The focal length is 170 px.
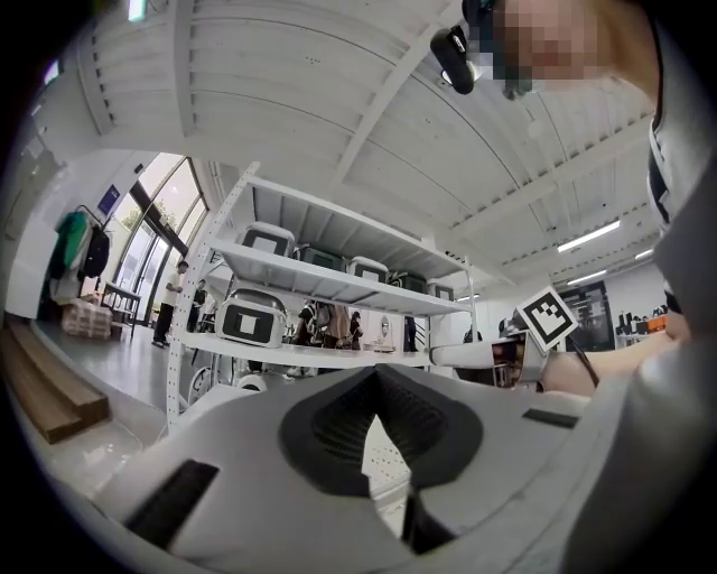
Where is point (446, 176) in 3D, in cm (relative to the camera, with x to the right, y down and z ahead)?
(89.7, -120.3, 157.4)

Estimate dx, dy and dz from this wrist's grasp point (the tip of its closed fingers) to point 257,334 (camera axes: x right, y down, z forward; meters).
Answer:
(-0.484, 0.165, 0.545)

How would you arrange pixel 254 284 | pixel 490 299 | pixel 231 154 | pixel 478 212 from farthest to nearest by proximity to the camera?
pixel 490 299 → pixel 478 212 → pixel 231 154 → pixel 254 284

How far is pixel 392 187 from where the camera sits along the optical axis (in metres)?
1.83

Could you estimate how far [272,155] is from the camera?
1370mm

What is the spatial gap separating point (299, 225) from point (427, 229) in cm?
170.3

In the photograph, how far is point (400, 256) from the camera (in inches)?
54.71

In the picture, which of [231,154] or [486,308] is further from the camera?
[486,308]

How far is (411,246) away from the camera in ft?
4.03

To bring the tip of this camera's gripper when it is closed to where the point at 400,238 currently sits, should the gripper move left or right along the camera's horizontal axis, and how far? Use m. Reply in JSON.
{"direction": "right", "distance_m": 0.235}

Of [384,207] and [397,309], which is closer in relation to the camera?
[397,309]

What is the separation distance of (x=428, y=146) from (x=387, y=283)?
1.39m

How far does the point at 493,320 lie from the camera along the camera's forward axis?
400.6 centimetres

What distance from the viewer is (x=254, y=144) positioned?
1.26m

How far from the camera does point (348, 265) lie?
3.527ft

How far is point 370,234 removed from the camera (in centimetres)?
115.4

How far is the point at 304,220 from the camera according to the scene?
1.02 meters

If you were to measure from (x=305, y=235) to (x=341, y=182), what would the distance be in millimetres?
801

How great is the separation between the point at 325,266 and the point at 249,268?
0.43 meters

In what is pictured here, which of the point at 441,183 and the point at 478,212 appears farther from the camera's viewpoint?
the point at 478,212

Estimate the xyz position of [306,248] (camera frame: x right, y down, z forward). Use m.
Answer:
(-0.325, -0.204, 0.894)

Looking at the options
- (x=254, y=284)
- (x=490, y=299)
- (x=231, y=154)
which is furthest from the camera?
(x=490, y=299)

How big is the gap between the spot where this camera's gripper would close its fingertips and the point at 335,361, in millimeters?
677

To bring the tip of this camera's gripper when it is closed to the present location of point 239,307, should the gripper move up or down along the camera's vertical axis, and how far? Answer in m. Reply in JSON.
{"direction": "down", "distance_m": 0.046}

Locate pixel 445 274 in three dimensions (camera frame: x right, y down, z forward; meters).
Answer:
(0.822, -0.114, 1.638)

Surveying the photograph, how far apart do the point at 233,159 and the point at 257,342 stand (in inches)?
72.81

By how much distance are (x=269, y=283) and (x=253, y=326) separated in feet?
1.54
